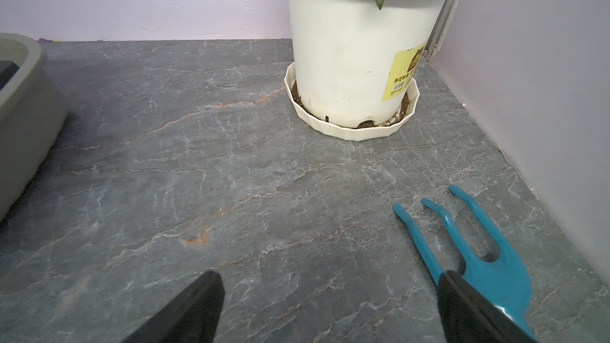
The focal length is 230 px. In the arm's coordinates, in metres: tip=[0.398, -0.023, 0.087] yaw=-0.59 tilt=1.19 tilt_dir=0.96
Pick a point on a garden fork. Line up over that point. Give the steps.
Garden fork: at (499, 279)
Where the gripper would land: (320, 318)
Offset right in the image ≈ 0.126 m
Offset up in the image ≈ 0.023 m
Image right, in the arm's axes = (cos(yaw), sin(yaw)) = (cos(-0.59), sin(-0.59)) = (0.831, -0.556)
Image up, in the arm's axes = (-sin(yaw), cos(yaw)) = (0.556, 0.831)
Move = offset right × image right + offset up × image up = 0.126 × (0.831, -0.556) + 0.023 × (0.556, 0.831) = (0.117, -0.051) m
Target = tip + move = (0.398, -0.023) + (0.117, -0.051) = (0.515, -0.074) m
Length of the move = √(0.117² + (-0.051)²) = 0.128 m
Lined up before moving (within 0.02 m)? 0.128 ≥ 0.02, so no
